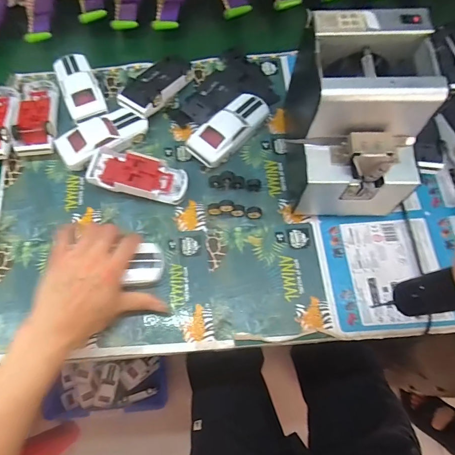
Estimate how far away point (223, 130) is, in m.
0.454
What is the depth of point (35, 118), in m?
0.479
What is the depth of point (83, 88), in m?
0.493
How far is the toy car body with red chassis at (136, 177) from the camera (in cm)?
45.2
